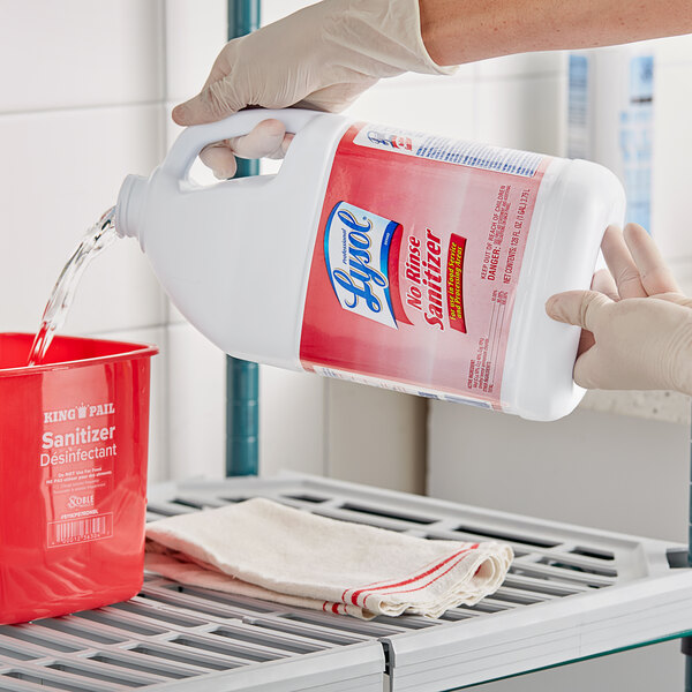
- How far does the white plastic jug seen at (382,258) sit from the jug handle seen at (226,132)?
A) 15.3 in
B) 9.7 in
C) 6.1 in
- C) 6.1 in
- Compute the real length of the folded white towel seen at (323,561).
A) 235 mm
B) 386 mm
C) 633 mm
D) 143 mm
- A) 235 mm
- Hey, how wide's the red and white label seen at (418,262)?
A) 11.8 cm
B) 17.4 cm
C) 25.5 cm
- A) 11.8 cm
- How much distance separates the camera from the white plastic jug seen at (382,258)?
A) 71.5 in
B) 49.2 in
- B) 49.2 in
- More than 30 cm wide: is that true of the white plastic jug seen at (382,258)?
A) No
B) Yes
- A) No
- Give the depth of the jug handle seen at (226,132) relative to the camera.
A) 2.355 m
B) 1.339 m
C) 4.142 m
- B) 1.339 m
